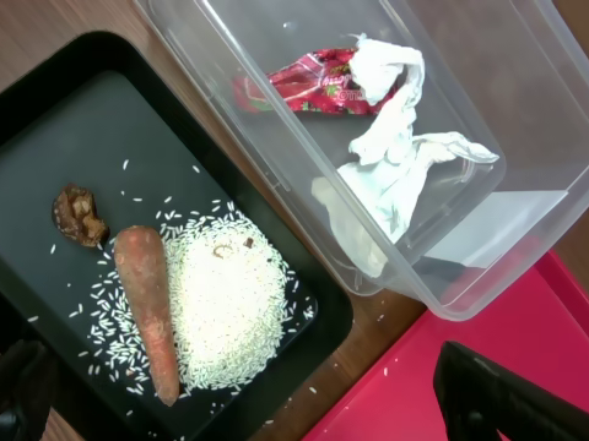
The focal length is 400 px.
Aim at the small red wrapper image vertical direction ... up
which closer to hand, the black tray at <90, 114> or the small brown food scrap at <79, 224> ... the small brown food scrap
the small red wrapper approach depth from fingertips ... 252 mm
